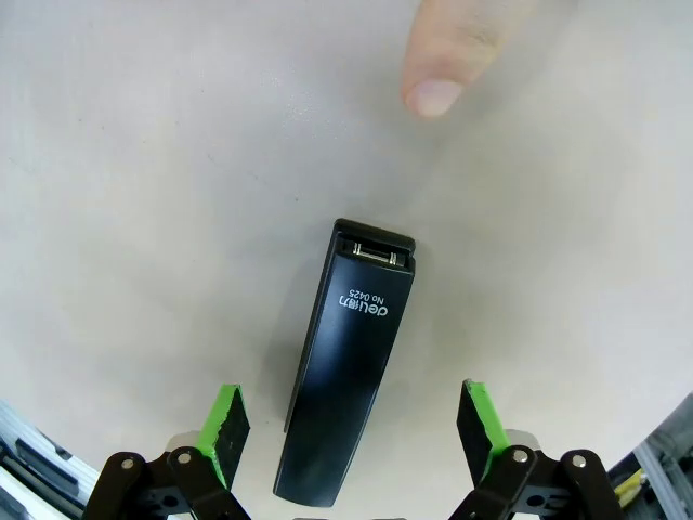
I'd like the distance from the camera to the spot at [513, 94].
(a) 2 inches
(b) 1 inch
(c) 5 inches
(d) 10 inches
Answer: c
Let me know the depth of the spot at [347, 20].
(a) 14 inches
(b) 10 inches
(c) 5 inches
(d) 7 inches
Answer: c
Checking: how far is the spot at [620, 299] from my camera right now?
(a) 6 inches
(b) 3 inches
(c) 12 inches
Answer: a
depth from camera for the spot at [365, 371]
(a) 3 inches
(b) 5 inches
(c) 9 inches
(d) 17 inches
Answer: b
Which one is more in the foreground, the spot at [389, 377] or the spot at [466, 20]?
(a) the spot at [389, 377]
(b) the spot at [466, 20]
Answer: b
